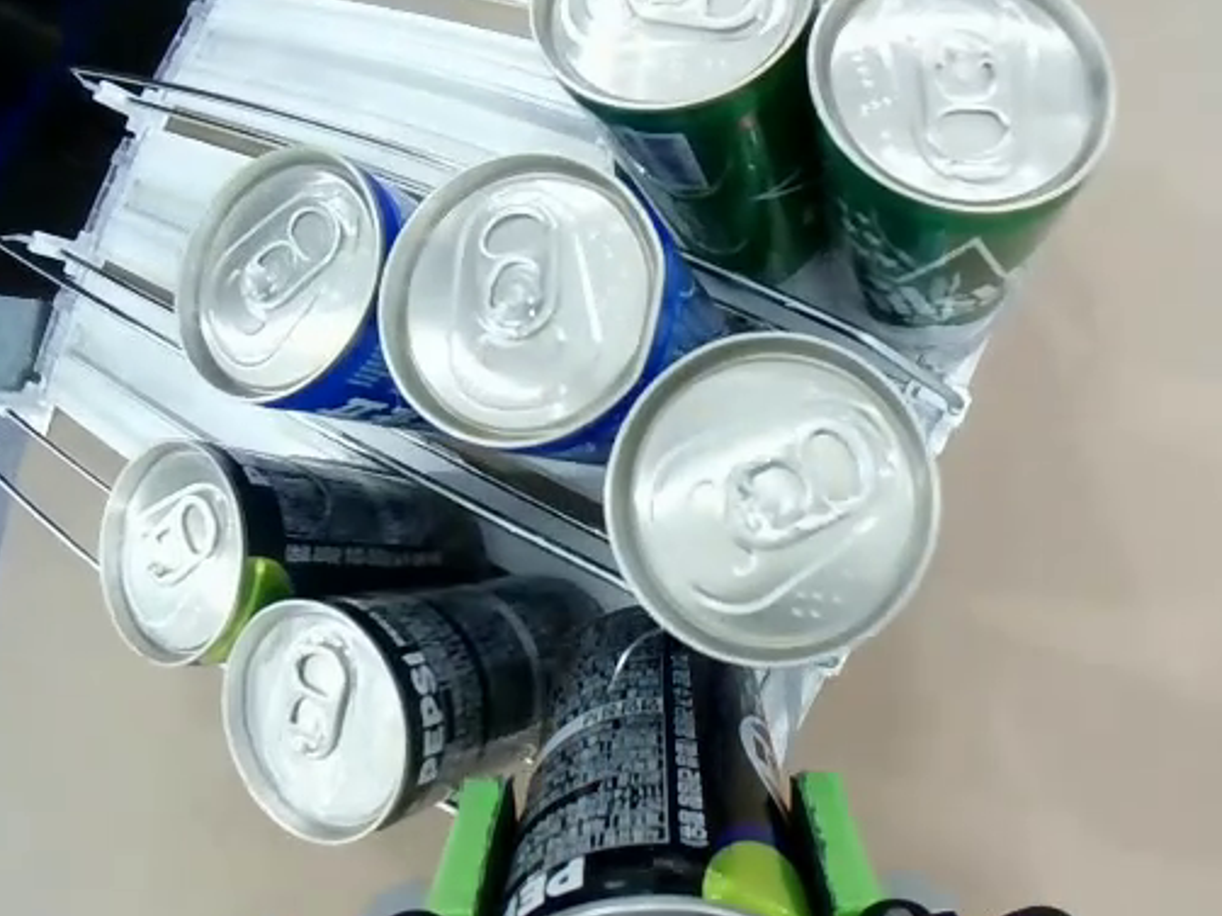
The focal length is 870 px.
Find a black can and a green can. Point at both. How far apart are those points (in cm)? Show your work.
Black can: pixel (657, 841), depth: about 11.3 cm
Green can: pixel (958, 71), depth: about 12.5 cm
Difference across the image: about 12.9 cm
Depth difference = 12.5 - 11.3 = 1.2 cm
Straight-line distance = sqrt(difference across the image^2 + depth difference^2) = sqrt(12.9^2 + 1.2^2) = 13.0 cm
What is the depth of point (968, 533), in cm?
26.2
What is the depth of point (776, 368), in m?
0.132
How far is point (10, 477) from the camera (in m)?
0.353
